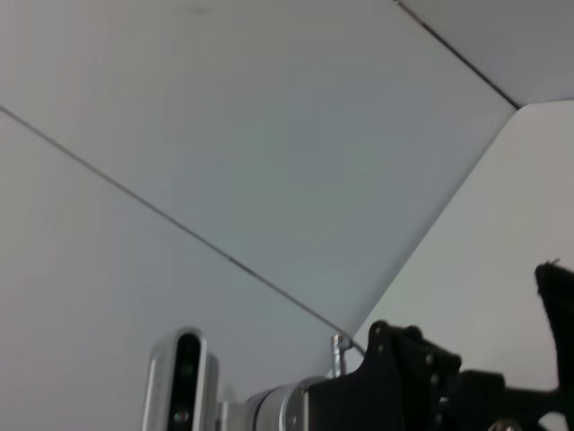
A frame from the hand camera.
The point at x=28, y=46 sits 63.9 cm from the camera.
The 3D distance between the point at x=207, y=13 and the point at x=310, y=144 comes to 21.0 cm.
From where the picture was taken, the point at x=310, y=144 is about 73.8 cm away.
